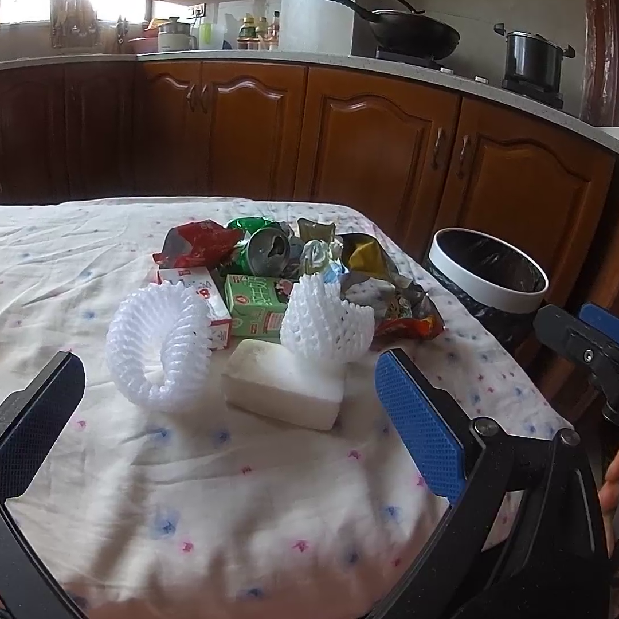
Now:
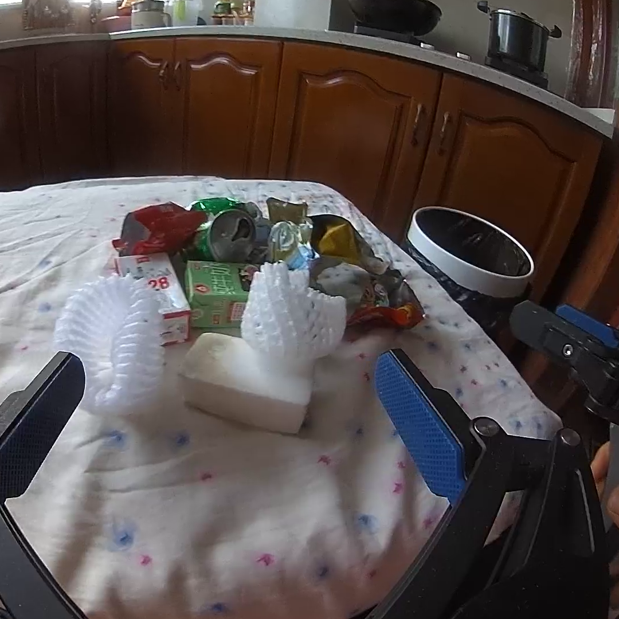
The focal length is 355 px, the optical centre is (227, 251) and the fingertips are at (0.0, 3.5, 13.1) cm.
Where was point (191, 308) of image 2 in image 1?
[232, 317]
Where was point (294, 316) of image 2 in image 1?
[330, 322]
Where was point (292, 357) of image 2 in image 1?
[327, 359]
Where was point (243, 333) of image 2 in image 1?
[282, 338]
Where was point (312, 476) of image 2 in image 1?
[344, 469]
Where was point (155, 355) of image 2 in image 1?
[204, 355]
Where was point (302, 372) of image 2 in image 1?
[336, 374]
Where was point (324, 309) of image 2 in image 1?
[356, 317]
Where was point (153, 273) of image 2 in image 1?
[195, 285]
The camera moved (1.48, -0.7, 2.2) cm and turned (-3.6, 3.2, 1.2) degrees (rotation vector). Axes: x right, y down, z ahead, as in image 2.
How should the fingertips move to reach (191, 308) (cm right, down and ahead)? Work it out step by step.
In image 1: (232, 317)
Lens distortion: small
Corrected for the turn = (232, 317) rotated by (3.6, -3.2, -1.2) degrees = (213, 294)
Shift in x = 213 - 191 = 22 px
Pixels from centre = 213 - 227 = -14 px
Depth = (focal length · move right - pixels from centre · move ahead) / shift = (355 · 1.48 - (-14) · 2.2) / 22 = (525.4 - (-30.8)) / 22 = 556.2 / 22 = 25.3 cm
Right of the camera = (x - centre x) · depth / focal length = (191 - 227) · 25.3 / 355 = -2.6 cm
Down from the camera = (y - centre y) · depth / focal length = (308 - 251) · 25.3 / 355 = 4.1 cm
Offset = (right, down, depth) - fingertips = (-2.6, 4.1, 25.3) - (0.0, 3.5, 13.1) = (-2.6, 0.6, 12.2) cm
Would the fingertips close on that exact spot? no
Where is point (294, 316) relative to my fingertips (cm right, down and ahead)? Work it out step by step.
In image 1: (330, 322)
Lens distortion: too large to triangulate
Estimated depth ≈ 19.3 cm
Right of the camera = (x - centre x) · depth / focal length = (294 - 227) · 19.3 / 355 = 3.6 cm
Down from the camera = (y - centre y) · depth / focal length = (316 - 251) · 19.3 / 355 = 3.5 cm
Offset = (right, down, depth) - fingertips = (3.6, 3.5, 19.3) - (0.0, 3.5, 13.1) = (3.6, 0.0, 6.2) cm
Would the fingertips close on that exact spot? no
